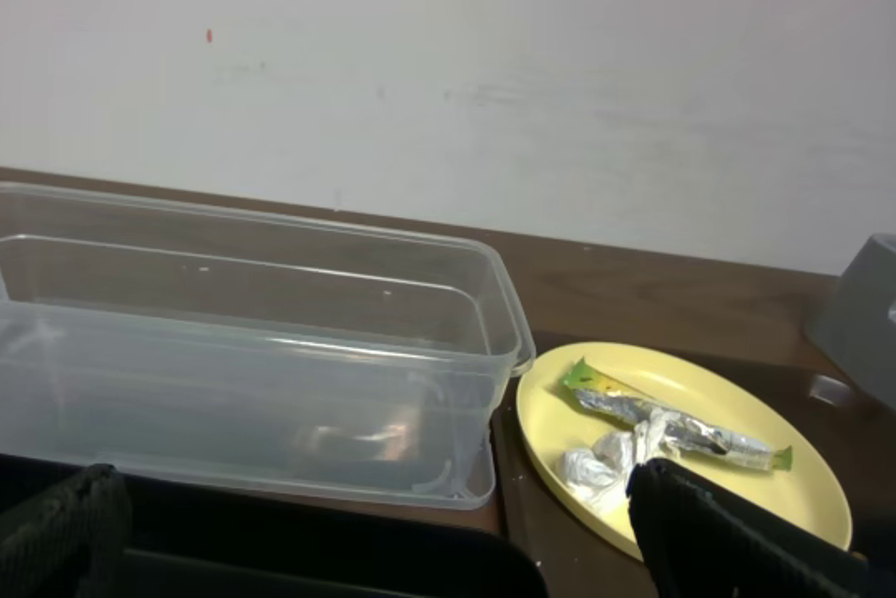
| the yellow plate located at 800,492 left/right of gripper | right |
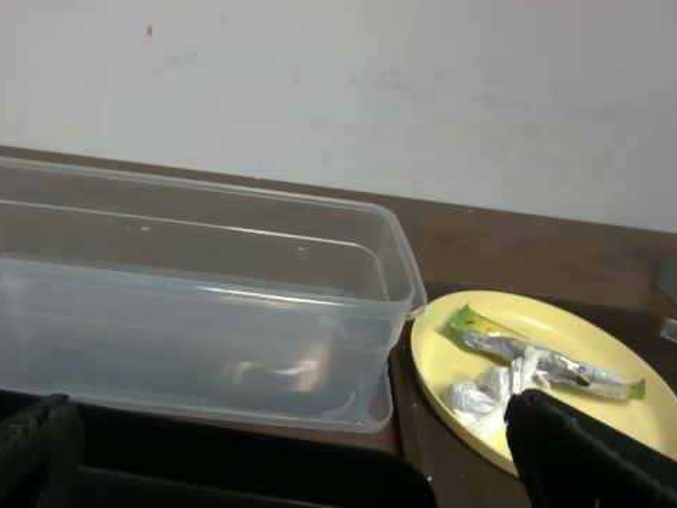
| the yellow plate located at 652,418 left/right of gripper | right |
